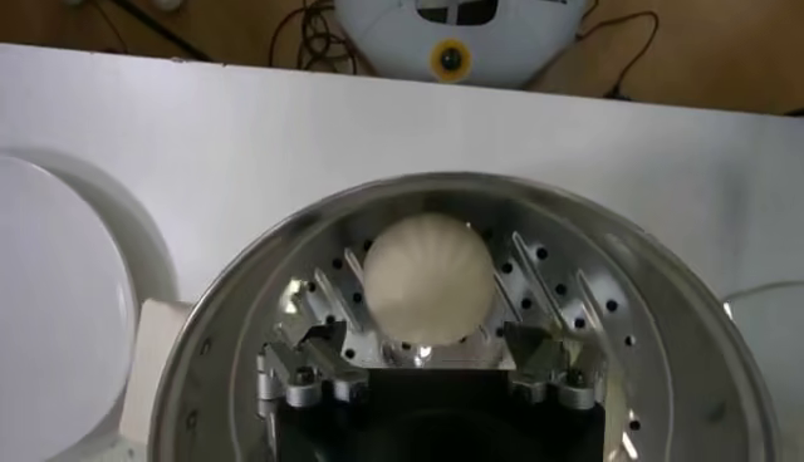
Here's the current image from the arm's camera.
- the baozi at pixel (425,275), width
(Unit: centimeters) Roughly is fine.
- About 7cm.
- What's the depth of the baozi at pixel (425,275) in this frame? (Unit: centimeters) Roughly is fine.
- About 22cm.
